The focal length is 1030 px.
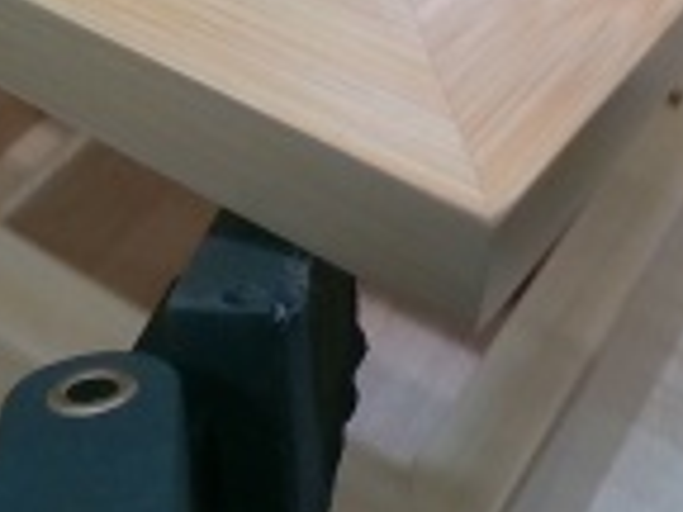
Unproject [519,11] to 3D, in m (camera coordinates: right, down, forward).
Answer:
(0.016, -0.021, 0.088)

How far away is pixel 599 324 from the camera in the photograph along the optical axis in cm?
10.8

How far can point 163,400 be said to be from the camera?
69 mm

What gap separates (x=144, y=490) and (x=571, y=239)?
68mm

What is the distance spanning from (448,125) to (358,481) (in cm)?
3.8

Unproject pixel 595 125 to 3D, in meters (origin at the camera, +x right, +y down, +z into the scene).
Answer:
(0.021, -0.011, 0.081)

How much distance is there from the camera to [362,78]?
0.080 meters

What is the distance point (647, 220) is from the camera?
0.394ft

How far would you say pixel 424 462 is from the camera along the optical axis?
99mm

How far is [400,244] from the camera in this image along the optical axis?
76 mm

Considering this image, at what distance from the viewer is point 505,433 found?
110 millimetres

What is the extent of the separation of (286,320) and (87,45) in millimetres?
29

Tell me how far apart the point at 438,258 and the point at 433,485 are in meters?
0.031

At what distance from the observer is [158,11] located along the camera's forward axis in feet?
0.277

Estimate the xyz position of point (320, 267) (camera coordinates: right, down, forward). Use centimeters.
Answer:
(-0.1, 0.1, 8.3)

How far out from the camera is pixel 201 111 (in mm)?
80
